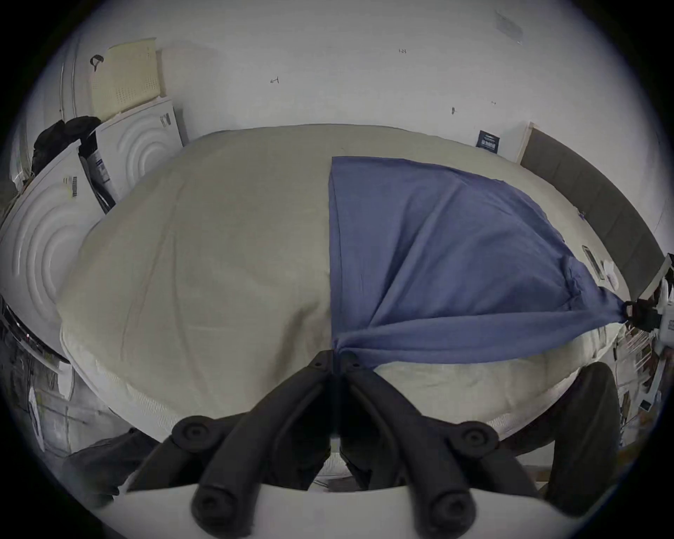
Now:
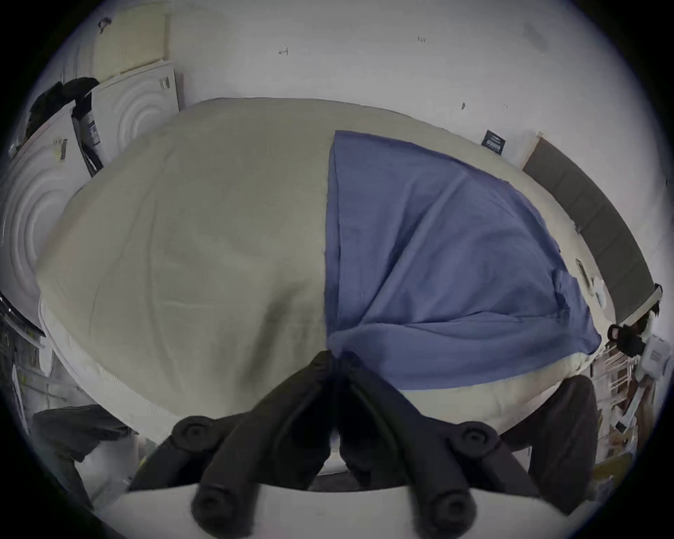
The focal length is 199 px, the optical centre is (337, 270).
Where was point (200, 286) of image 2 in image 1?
[223, 310]
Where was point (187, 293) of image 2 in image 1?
[212, 317]
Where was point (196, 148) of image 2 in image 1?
[204, 184]
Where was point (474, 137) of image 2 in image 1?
[468, 139]
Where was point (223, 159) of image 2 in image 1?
[231, 194]
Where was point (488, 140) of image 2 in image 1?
[482, 140]
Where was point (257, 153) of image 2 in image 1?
[261, 186]
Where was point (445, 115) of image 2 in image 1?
[436, 123]
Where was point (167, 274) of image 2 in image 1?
[192, 301]
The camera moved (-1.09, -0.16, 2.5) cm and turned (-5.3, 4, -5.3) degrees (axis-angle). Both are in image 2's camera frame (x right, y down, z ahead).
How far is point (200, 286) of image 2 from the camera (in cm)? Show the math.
Same point in image 1: (223, 310)
Lens distortion: too large to triangulate
Depth ≈ 15.1 cm
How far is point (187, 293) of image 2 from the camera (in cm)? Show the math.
Same point in image 1: (212, 317)
Lens distortion: too large to triangulate
Depth ≈ 14.5 cm
